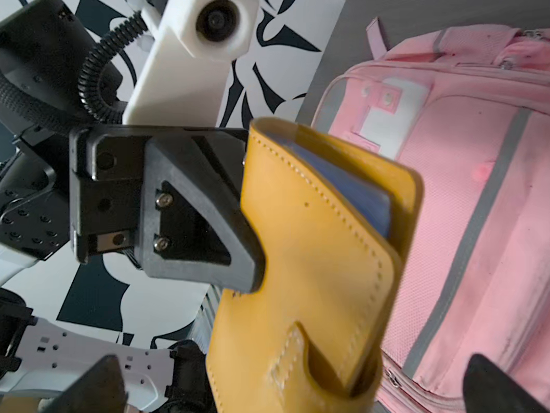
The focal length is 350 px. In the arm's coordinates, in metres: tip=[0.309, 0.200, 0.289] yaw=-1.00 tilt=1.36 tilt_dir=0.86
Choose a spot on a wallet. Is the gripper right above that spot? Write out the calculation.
Wallet: pixel (303, 288)
Spot straight below the gripper: (308, 373)
Offset right in the picture: about 0.004 m
Offset up in the picture: about 0.020 m
Picture right, in the arm's axes = (cos(yaw), sin(yaw)) = (cos(-1.00), sin(-1.00)) = (0.540, -0.841)
Picture up, in the arm's axes = (-sin(yaw), cos(yaw)) = (0.841, 0.540)
Move = offset right * picture right + offset up * picture up = 0.004 * (0.540, -0.841) + 0.020 * (0.841, 0.540) = (0.019, 0.007) m
New position = tip + move = (0.309, 0.200) + (0.019, 0.007) = (0.328, 0.207) m
Length of the move = sqrt(0.019^2 + 0.007^2) = 0.02025 m
Lined up (within 0.02 m)? 0.02025 >= 0.02, so no
